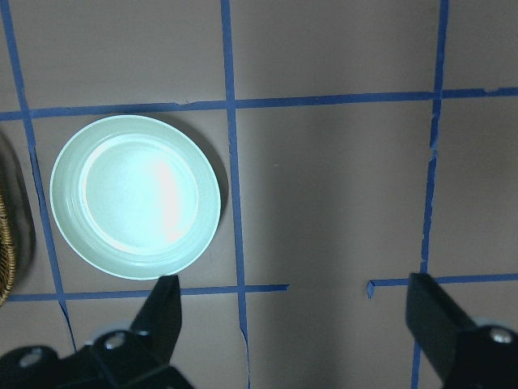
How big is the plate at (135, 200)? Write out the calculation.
Actual size ≈ 19.8 cm
Edges: (50, 197), (219, 197)
Size in the image = 219 − 50 = 169 px
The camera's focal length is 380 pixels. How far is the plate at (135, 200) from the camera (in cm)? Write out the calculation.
Distance = focal length × actual size ÷ size in the image = 380 × 19.8 ÷ 169 = 44.5 cm
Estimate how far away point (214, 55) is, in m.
0.42
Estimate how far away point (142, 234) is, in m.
0.47
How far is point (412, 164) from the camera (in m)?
0.46
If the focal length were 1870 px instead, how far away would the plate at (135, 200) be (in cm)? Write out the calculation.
Distance = focal length × actual size ÷ size in the image = 1870 × 19.8 ÷ 169 = 219.1 cm
